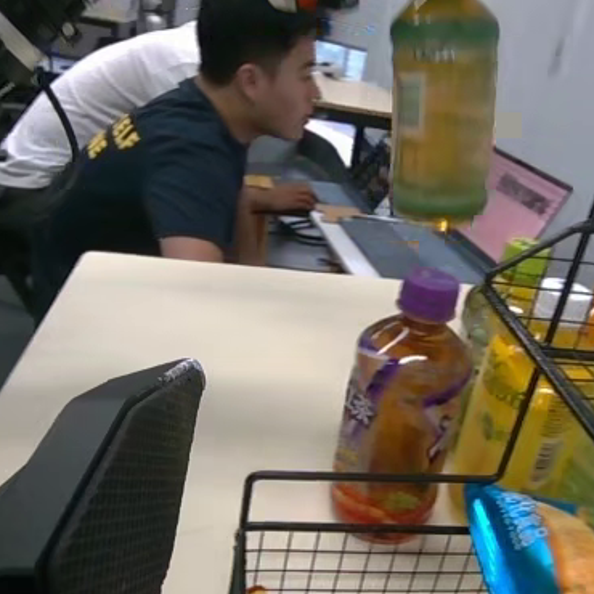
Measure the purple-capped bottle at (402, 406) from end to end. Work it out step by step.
Real span ≈ 14.5 cm
Endpoints: (376, 524), (433, 270)
Span in pixels = √((433 - 376)² + (524 - 270)²) = 260 px
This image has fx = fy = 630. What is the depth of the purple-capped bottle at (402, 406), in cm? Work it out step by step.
Distance = focal length × real span / span in pixels = 630 × 14.5 / 260 = 35.1 cm
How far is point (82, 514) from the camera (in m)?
0.06
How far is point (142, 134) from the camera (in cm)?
91.4
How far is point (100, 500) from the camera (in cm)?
6.5
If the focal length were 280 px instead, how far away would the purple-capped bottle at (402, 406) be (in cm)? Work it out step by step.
Distance = focal length × real span / span in pixels = 280 × 14.5 / 260 = 15.6 cm
